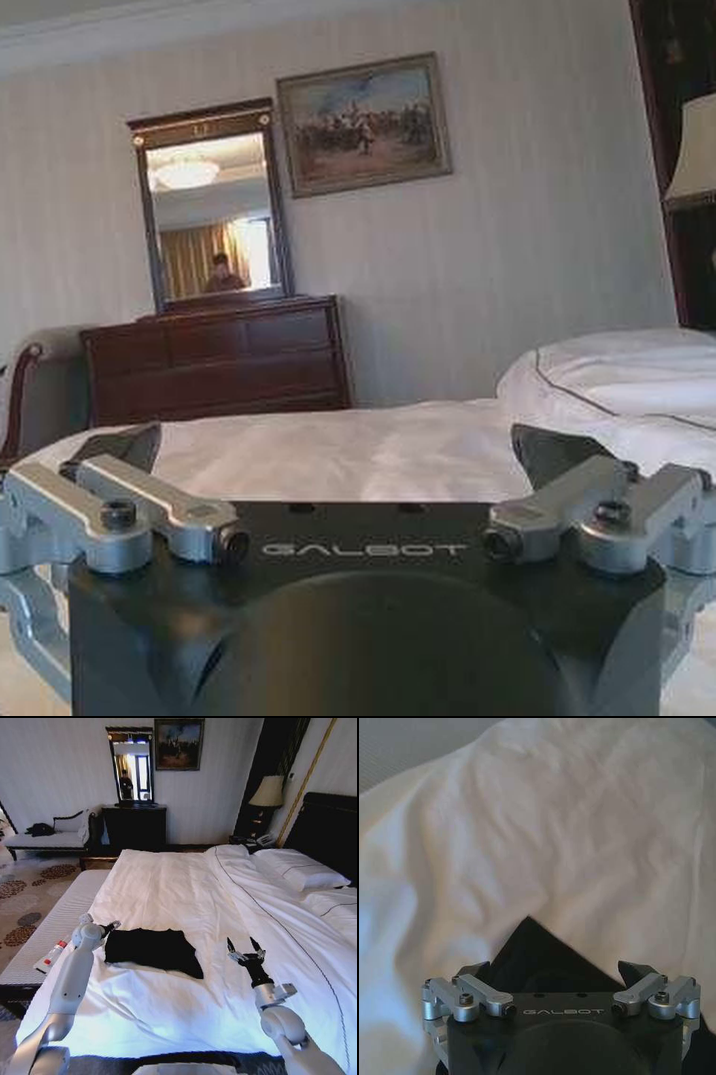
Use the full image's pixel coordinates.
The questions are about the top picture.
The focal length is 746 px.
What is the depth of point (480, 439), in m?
1.100
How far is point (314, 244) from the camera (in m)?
3.528
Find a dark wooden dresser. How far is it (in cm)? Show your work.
Pixel: (214, 356)
Endpoints: (88, 370), (342, 351)
Size in pixels = sqrt((342 - 88)**2 + (370 - 351)**2) = 255 px
True size ~ 108.6 cm
Distance = focal length * true size / size in pixels = 746 * 108.6 / 255 = 317.7 cm
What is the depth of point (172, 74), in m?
3.625
